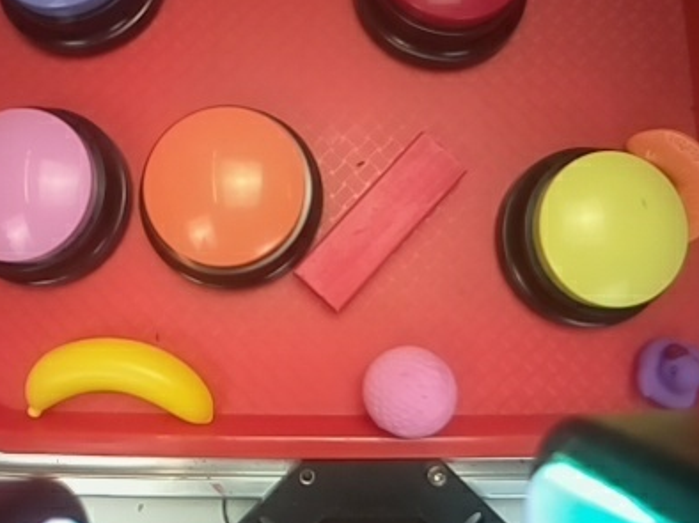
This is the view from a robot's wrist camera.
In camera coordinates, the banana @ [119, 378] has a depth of 25.9 cm.
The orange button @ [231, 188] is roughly 8.0 cm across.
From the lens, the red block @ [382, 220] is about 27.9 cm away.
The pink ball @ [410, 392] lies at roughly 26.1 cm from the camera.
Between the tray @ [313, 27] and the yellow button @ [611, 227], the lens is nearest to the yellow button.
